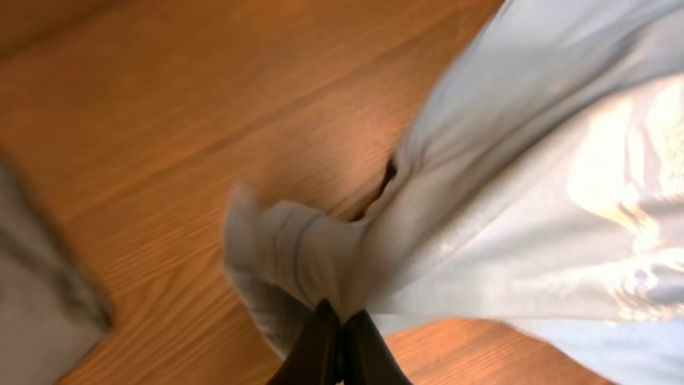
- the surface at (15, 292) range from camera: 271 millimeters
- the surface at (387, 126) range from camera: 335 millimeters
- the surface at (431, 239) range from camera: 303 millimeters
- the surface at (223, 106) range from camera: 330 millimeters
- the surface at (592, 352) range from camera: 320 millimeters
- the surface at (445, 178) range from camera: 320 millimeters
